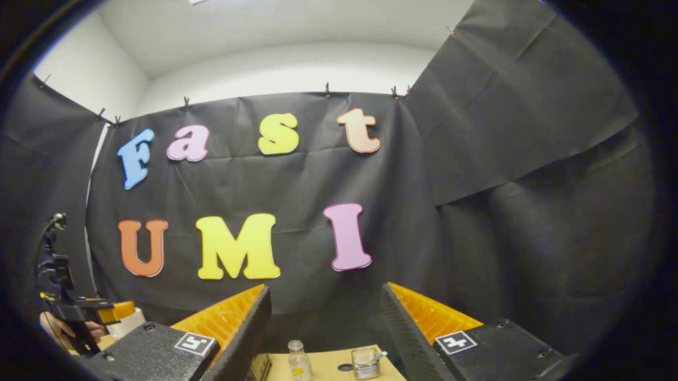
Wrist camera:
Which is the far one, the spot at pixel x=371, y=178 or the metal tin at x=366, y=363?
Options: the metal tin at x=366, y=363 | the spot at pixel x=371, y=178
the spot at pixel x=371, y=178
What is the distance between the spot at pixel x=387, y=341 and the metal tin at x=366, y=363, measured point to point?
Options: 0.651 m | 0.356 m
0.356 m
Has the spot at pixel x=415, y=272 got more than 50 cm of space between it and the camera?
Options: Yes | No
Yes
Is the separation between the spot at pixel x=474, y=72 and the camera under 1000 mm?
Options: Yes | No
Yes
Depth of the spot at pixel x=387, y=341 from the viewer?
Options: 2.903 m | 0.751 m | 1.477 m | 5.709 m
0.751 m
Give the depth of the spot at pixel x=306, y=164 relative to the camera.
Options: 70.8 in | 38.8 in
38.8 in
